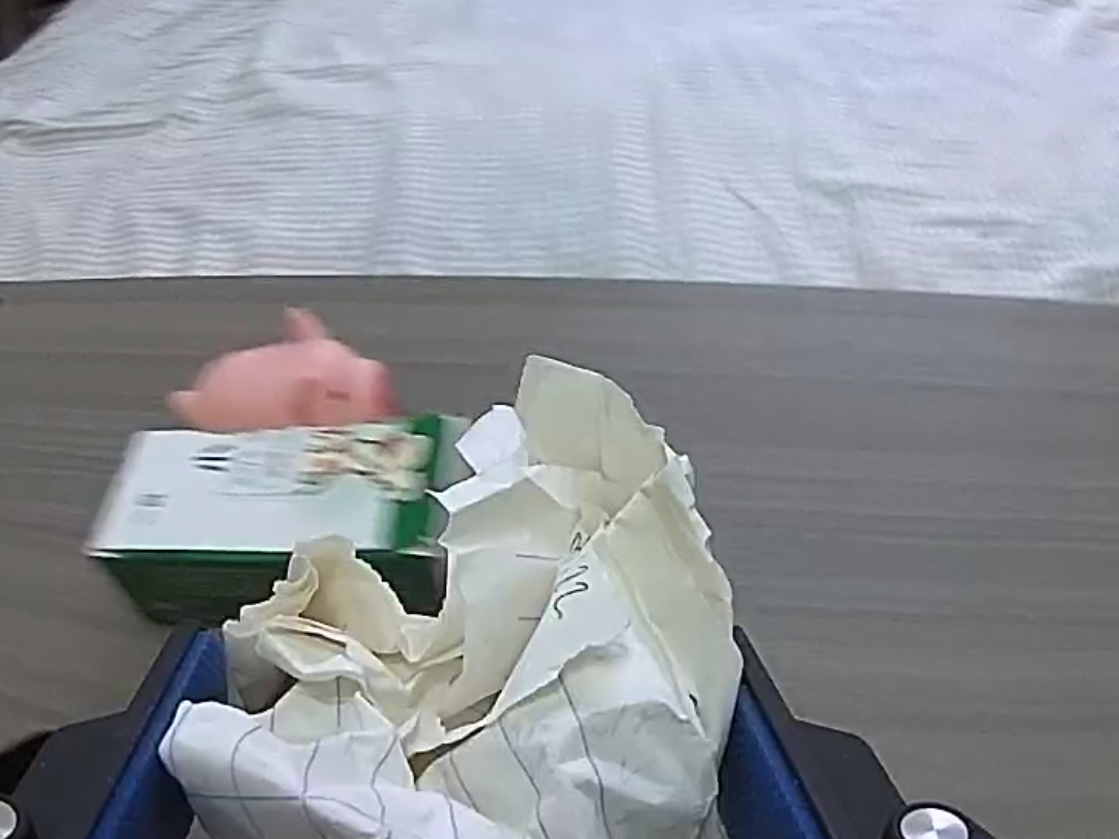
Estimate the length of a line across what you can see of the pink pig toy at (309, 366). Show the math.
Actual span ~ 4.5 cm
Endpoints: (200, 373), (380, 363)
Apparent span = sqrt((380 - 200)**2 + (373 - 363)**2) = 180 px
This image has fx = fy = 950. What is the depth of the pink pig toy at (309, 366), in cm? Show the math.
Distance = focal length * actual span / apparent span = 950 * 4.5 / 180 = 23.8 cm
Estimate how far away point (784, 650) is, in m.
0.179
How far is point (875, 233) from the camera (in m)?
0.397
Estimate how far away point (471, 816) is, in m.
0.086
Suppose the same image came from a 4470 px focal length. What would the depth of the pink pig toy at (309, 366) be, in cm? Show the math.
Distance = focal length * actual span / apparent span = 4470 * 4.5 / 180 = 111.8 cm
